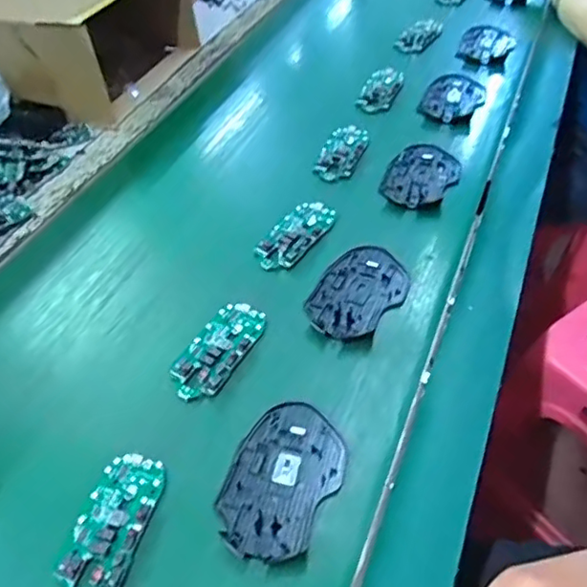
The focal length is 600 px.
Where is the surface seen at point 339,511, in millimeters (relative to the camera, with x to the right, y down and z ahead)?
(30, 142, 392)

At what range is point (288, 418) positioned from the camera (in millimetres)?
440

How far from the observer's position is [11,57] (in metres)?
0.72

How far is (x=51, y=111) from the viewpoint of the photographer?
0.77 meters

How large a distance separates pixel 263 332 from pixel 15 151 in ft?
1.23

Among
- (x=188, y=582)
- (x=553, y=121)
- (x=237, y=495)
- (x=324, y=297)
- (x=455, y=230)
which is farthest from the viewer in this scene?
(x=553, y=121)

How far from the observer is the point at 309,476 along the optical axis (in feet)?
1.34

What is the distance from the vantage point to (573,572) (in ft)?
0.94

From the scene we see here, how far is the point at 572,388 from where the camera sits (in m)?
0.80

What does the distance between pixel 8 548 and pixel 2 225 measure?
30.1 cm

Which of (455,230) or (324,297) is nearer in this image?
(324,297)

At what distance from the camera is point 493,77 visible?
0.79 meters

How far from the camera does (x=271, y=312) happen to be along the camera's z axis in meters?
0.52

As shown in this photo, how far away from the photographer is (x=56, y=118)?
2.496 ft

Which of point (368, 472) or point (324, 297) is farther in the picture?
point (324, 297)

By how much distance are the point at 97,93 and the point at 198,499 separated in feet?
1.71

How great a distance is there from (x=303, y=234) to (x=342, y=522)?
0.28 metres

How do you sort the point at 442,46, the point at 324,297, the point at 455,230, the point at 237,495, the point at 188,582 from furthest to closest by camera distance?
the point at 442,46 → the point at 455,230 → the point at 324,297 → the point at 237,495 → the point at 188,582

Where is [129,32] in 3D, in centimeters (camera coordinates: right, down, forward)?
(-21.8, -34.8, 80.0)

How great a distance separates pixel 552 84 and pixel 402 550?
635 mm

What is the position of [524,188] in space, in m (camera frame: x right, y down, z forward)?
(0.230, -0.104, 0.599)

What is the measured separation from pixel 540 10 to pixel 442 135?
0.37m

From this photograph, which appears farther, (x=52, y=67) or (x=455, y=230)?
(x=52, y=67)
